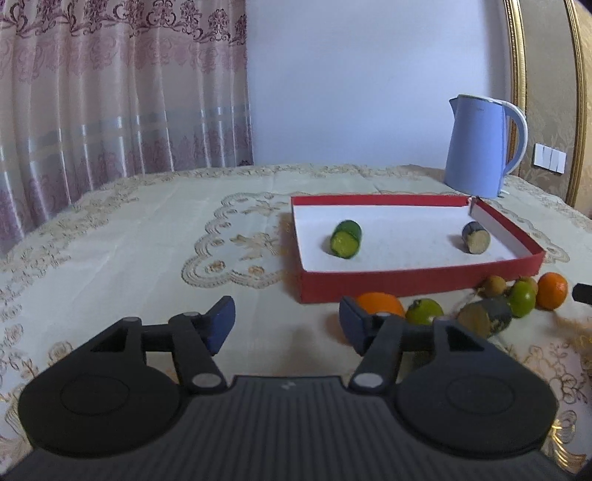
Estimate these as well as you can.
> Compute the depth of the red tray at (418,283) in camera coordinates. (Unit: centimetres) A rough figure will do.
Around 23 cm
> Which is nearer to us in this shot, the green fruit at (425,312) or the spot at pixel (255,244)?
The green fruit at (425,312)
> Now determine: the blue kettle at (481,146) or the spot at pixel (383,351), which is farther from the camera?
The blue kettle at (481,146)
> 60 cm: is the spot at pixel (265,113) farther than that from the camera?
Yes
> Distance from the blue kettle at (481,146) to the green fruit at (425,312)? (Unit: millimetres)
Around 506 mm
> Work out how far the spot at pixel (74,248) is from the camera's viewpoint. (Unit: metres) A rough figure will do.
Around 0.32 m
